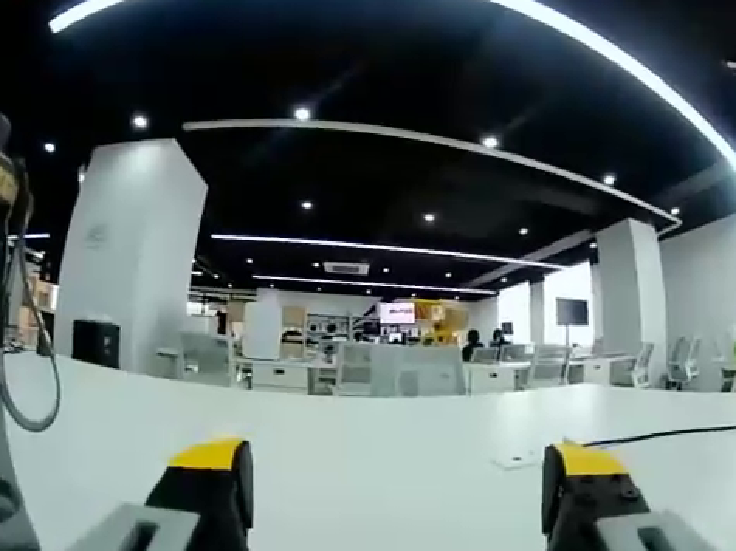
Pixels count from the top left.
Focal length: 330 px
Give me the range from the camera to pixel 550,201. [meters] 3.729 meters
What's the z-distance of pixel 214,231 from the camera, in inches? 200.3 inches
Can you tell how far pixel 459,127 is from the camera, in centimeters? 272.5 centimeters
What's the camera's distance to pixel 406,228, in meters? 4.898 meters
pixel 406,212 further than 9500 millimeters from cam no
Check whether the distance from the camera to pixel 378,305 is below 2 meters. no
